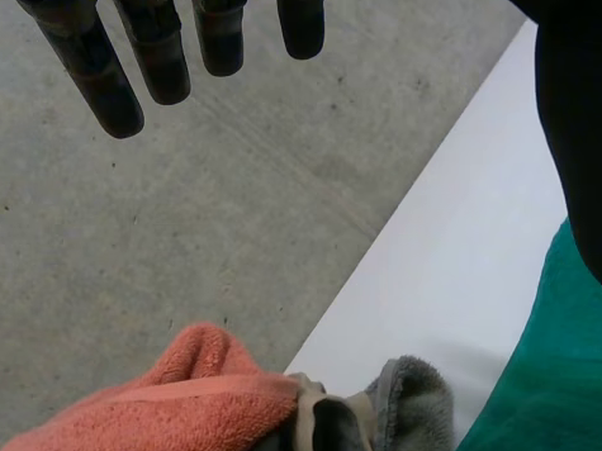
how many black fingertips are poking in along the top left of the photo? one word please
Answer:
four
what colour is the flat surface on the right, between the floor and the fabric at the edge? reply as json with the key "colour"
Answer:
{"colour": "white"}
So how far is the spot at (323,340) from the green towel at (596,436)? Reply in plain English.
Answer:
The vector from the spot at (323,340) to the green towel at (596,436) has a length of 389 mm.
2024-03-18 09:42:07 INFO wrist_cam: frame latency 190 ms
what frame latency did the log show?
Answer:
it was 190 ms
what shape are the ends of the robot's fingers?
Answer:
the ends of the fingers are rounded.
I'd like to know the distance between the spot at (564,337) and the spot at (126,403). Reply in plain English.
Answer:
The segment joining the spot at (564,337) and the spot at (126,403) has a length of 234 mm.
